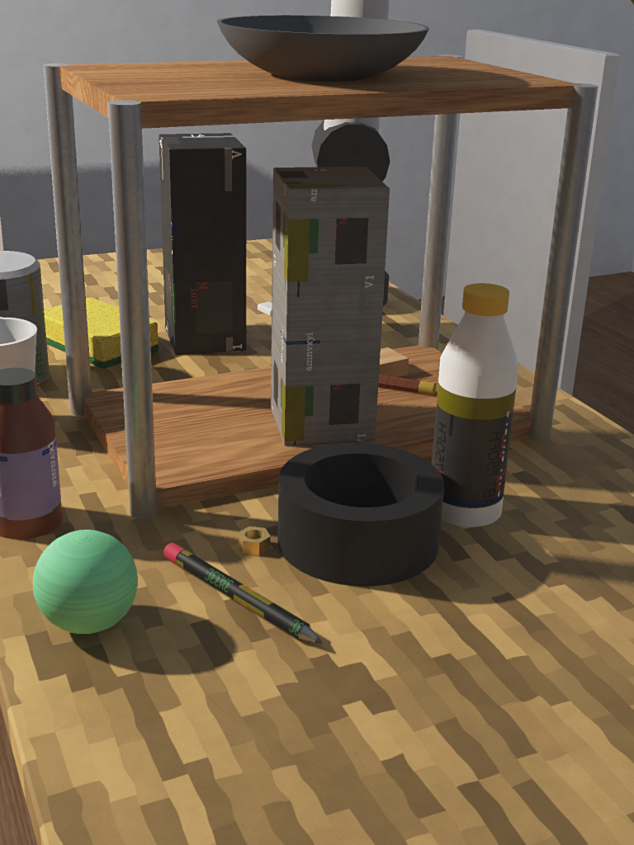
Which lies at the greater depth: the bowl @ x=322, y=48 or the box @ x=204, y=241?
The box.
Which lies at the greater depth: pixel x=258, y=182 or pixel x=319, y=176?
Pixel x=258, y=182.
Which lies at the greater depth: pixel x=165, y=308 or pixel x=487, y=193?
Pixel x=487, y=193.
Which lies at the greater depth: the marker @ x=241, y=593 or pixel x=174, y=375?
Pixel x=174, y=375.
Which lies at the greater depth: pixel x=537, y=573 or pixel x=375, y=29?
Pixel x=375, y=29.
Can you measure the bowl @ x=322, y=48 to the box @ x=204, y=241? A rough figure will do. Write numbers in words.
Thirty-two centimetres.
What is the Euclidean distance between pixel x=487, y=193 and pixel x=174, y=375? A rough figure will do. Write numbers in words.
Two hundred one centimetres.
